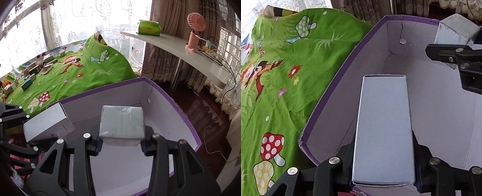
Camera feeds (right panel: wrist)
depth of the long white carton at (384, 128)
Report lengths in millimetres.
87 millimetres
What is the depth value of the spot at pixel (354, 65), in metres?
0.239 metres
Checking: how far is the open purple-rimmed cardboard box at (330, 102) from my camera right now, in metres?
0.208 metres
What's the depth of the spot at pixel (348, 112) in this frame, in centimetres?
26.2 centimetres
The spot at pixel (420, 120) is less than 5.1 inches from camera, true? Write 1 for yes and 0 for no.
0
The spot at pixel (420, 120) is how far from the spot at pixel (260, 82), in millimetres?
374 millimetres
